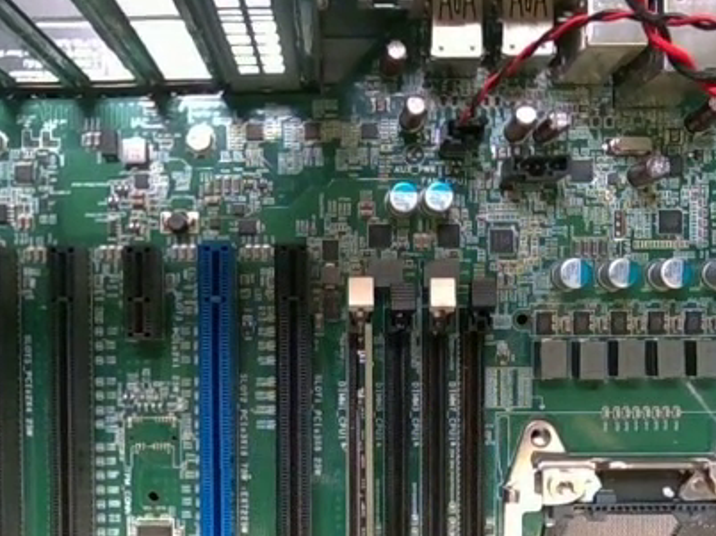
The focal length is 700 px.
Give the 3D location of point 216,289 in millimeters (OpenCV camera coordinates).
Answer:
(-38, 6, 187)

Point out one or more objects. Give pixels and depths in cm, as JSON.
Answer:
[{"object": "ram", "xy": [362, 435], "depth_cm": 19.0}]

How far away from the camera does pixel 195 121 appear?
197mm

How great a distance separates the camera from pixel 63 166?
0.638 ft

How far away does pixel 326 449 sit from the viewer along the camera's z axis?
191 mm

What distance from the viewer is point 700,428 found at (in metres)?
0.195

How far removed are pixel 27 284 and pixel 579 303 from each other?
0.504 ft

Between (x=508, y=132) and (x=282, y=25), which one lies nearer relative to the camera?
(x=282, y=25)

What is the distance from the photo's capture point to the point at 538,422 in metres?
0.193

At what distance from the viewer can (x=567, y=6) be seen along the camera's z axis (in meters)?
0.191

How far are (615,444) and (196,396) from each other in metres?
0.117

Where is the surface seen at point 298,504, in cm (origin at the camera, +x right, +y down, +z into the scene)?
(-1.6, 6.5, 18.6)

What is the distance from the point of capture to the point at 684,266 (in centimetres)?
19.1

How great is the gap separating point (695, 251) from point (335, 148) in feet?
0.338

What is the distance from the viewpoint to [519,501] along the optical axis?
0.190m

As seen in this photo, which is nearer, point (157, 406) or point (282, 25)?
point (282, 25)

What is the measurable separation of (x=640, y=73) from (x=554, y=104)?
0.023 metres
